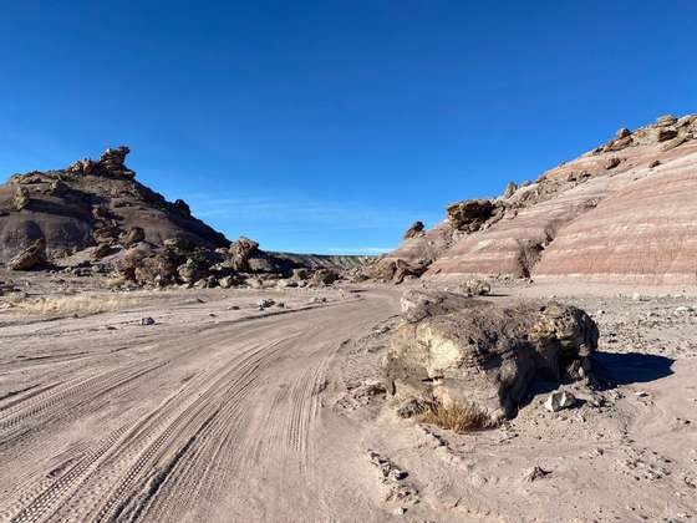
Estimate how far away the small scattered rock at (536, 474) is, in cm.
457.4
